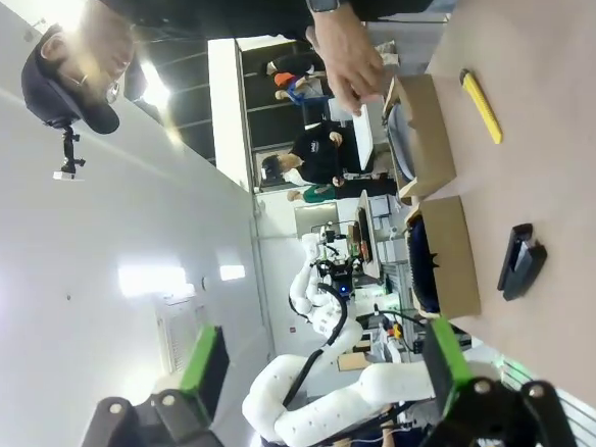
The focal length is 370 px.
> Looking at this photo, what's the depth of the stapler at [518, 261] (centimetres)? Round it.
43 centimetres
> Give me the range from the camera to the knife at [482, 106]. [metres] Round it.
0.49 metres
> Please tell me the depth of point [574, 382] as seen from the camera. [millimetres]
324 millimetres
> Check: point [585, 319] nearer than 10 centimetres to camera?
no
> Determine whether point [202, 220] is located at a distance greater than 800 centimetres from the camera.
no
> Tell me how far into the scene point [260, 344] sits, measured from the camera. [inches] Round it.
189 inches
